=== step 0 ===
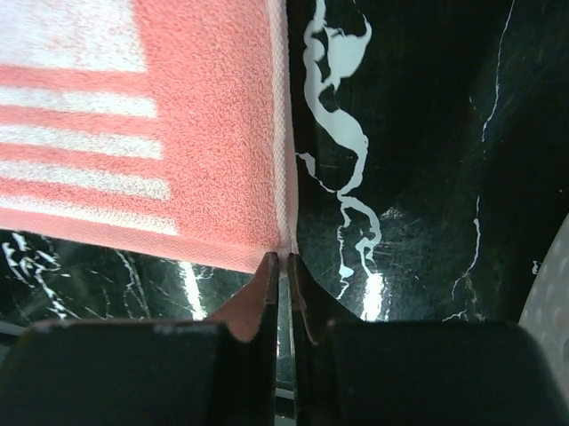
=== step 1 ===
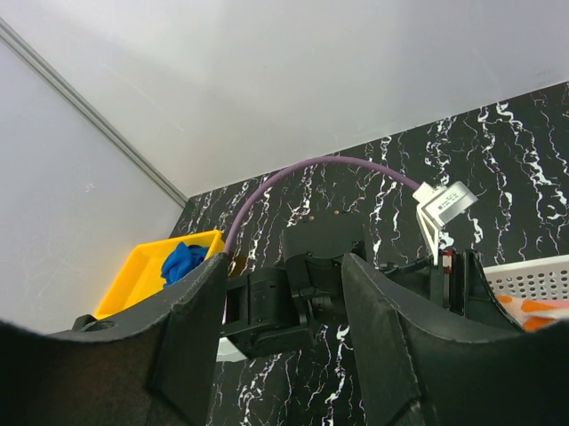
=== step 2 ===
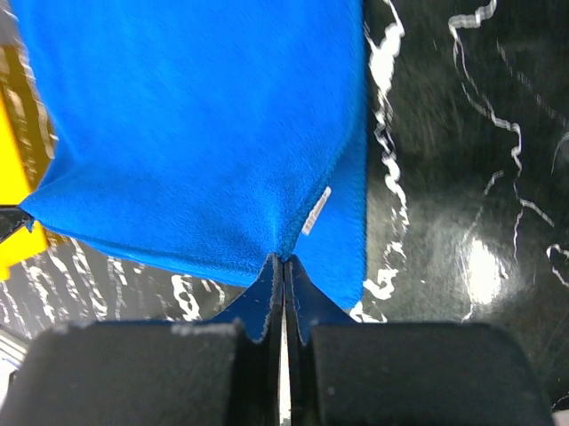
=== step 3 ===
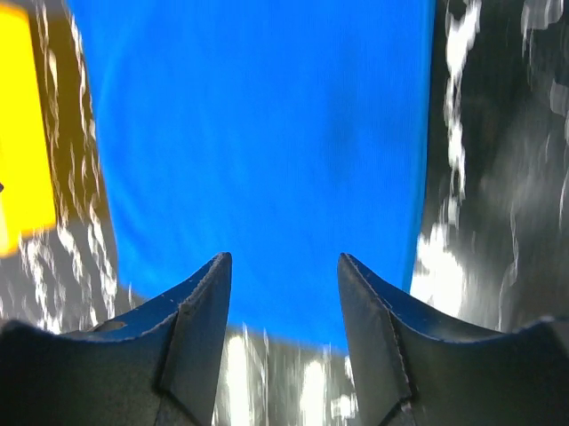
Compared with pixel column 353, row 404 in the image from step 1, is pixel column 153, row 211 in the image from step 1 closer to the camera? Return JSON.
{"value": false}
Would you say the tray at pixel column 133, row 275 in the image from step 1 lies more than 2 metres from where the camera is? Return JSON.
{"value": false}
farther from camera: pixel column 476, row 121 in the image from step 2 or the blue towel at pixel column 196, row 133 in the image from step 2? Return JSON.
{"value": "blue towel at pixel column 196, row 133 in the image from step 2"}
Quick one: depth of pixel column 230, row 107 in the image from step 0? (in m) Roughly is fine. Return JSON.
{"value_m": 0.14}
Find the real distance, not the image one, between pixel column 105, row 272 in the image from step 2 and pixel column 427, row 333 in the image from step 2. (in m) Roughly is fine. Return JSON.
{"value_m": 0.40}
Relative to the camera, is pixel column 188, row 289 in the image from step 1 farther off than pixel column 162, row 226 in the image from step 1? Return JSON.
{"value": false}
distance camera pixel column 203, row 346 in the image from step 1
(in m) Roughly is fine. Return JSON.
{"value_m": 0.11}
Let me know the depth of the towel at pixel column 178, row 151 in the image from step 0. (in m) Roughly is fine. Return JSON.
{"value_m": 0.15}
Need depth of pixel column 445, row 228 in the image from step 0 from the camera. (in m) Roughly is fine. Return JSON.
{"value_m": 0.15}
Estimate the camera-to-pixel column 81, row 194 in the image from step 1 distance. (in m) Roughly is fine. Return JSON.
{"value_m": 0.98}
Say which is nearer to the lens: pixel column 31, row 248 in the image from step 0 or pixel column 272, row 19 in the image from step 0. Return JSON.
{"value": "pixel column 272, row 19 in the image from step 0"}
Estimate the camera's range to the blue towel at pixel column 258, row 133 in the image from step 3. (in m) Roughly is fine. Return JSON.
{"value_m": 0.26}
